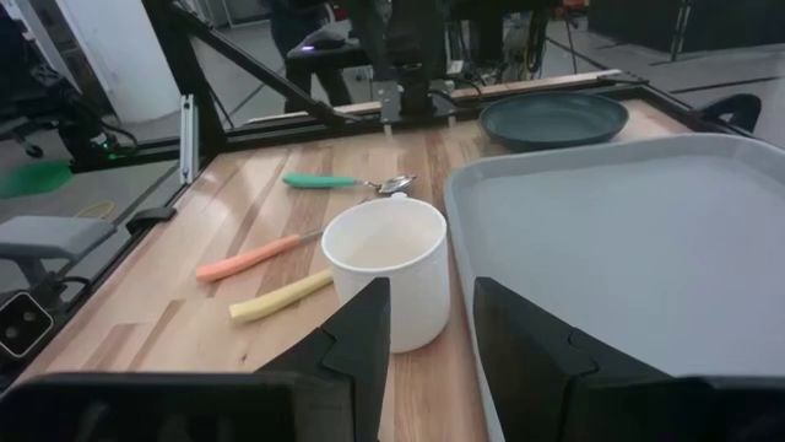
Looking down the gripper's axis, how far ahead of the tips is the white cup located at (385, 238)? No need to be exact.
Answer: 8 inches or so.
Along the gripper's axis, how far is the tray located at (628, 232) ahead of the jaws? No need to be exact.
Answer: Around 10 inches to go.
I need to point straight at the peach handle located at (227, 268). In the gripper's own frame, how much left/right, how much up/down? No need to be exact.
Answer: You'd move 7 inches left and 5 inches down.
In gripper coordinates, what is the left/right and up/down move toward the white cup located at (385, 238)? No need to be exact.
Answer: It's 1 inch left and 3 inches down in the gripper's frame.
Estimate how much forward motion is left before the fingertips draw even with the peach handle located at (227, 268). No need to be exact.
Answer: Roughly 10 inches ahead of the tips.
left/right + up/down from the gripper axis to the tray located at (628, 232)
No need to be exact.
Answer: The alignment correction needed for the tray located at (628, 232) in the gripper's own frame is 8 inches right and 3 inches down.
